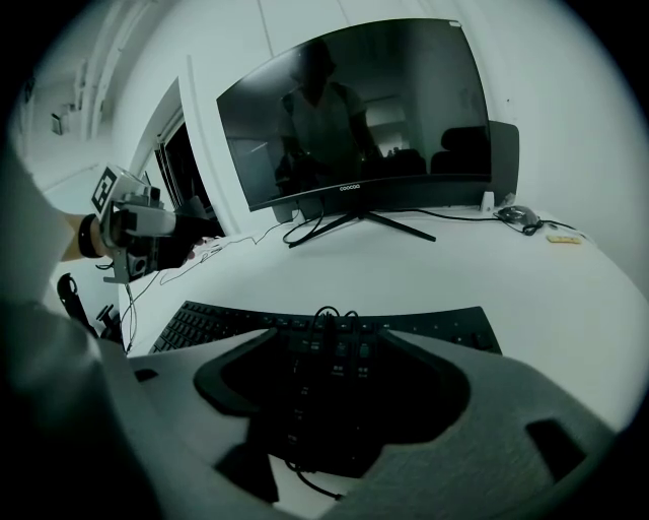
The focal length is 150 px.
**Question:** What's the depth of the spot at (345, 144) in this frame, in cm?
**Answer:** 27 cm

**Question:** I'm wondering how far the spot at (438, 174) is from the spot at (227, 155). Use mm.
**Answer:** 823 mm

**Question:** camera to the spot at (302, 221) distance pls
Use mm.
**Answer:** 516 mm

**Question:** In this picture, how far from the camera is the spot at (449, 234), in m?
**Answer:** 0.27 m

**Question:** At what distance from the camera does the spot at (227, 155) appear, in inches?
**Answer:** 23 in

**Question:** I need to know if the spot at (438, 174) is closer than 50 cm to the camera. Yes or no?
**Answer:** yes

